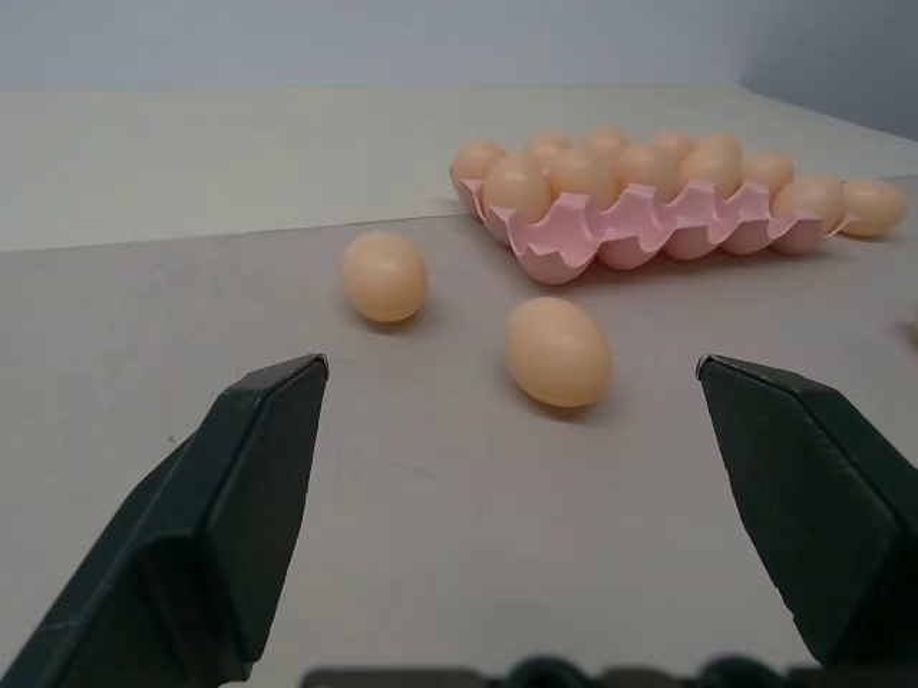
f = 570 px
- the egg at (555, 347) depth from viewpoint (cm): 21
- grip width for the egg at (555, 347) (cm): 4
